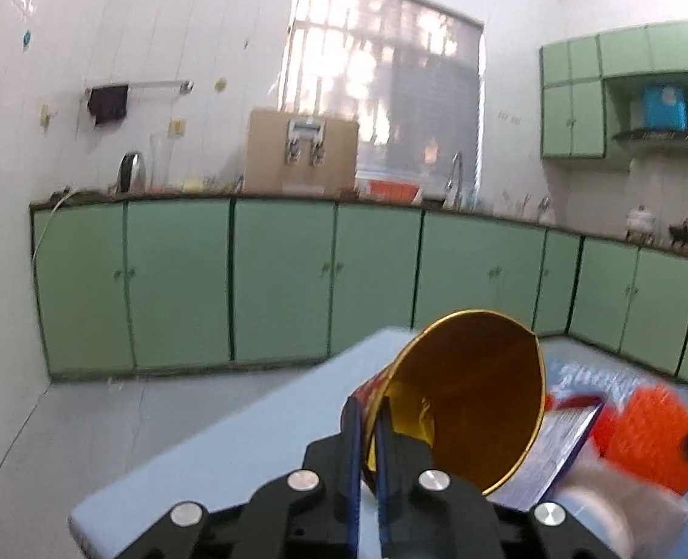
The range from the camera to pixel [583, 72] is 216 cm.
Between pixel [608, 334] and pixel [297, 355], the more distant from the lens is pixel [608, 334].
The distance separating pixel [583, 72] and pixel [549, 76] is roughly 36 cm.
